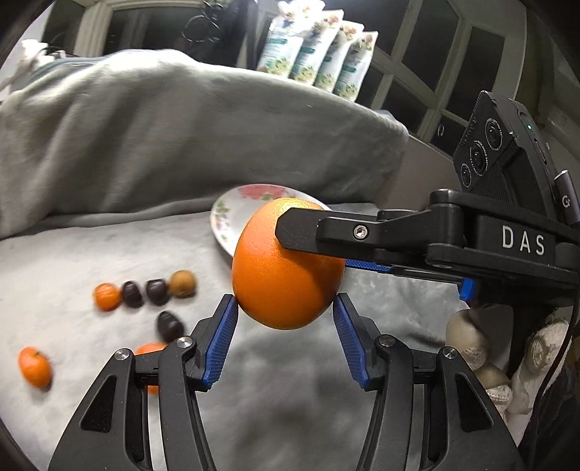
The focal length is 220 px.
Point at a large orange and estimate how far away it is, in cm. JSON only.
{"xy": [282, 288], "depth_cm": 10.0}
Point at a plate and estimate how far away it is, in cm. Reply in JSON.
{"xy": [234, 208], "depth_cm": 28.6}
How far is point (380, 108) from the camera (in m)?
1.17
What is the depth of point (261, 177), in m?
0.32
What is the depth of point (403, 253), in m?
0.07
